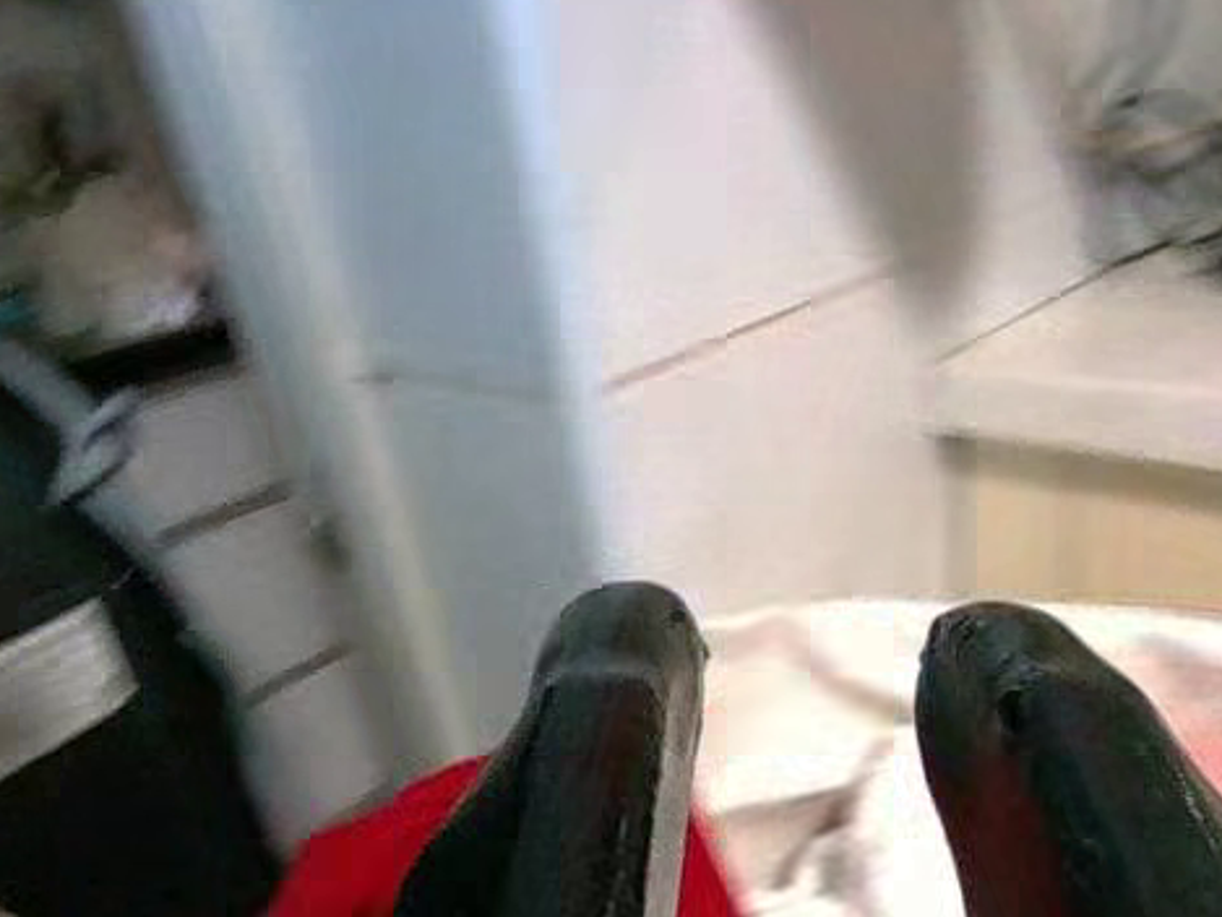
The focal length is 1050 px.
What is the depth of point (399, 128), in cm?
37.1
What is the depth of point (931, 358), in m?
0.50
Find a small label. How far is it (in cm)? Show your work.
Location: (11, 704)
Edges: (3, 645), (61, 746)
Span in the image = √((61 − 3)² + (746 − 645)²) = 116 px
Actual span ≈ 4.9 cm
Distance from the camera = focal length × actual span ÷ span in the image = 1050 × 4.9 ÷ 116 = 44.4 cm
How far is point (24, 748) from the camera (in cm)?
42.9
